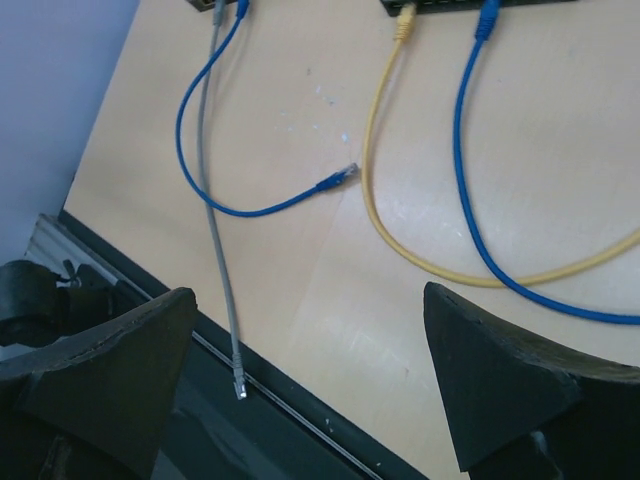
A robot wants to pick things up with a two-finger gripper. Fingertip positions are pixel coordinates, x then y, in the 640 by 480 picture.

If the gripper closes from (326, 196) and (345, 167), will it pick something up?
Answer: No

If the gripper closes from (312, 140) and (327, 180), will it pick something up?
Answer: No

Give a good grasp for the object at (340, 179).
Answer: [[327, 169], [337, 199]]

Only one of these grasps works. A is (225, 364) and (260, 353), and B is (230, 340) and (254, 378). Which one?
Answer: A

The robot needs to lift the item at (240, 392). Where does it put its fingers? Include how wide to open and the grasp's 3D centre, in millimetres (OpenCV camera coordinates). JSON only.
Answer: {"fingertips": [[230, 353], [251, 346]], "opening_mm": 29, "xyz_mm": [-82, 109, 400]}

